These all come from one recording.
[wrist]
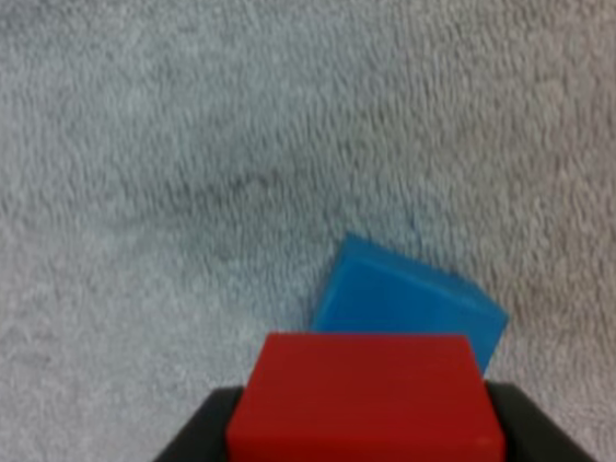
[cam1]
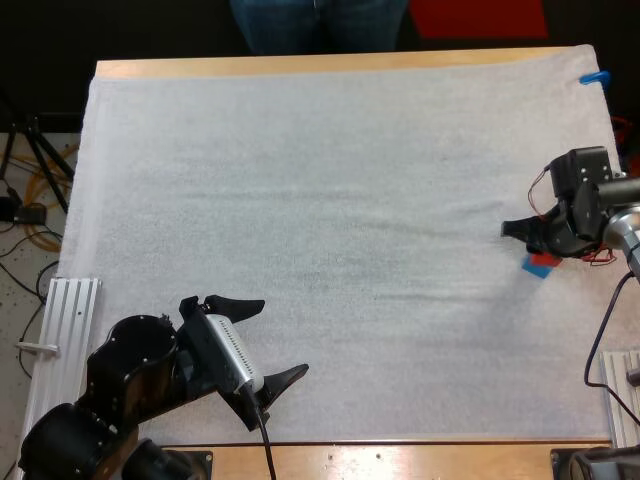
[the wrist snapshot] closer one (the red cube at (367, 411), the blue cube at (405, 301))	the red cube
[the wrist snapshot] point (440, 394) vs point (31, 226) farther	point (31, 226)
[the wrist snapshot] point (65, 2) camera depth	18cm
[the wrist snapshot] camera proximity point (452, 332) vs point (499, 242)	point (452, 332)
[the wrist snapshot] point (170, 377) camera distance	20cm
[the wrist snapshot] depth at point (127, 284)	19cm
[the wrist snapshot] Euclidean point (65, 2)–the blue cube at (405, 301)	12cm
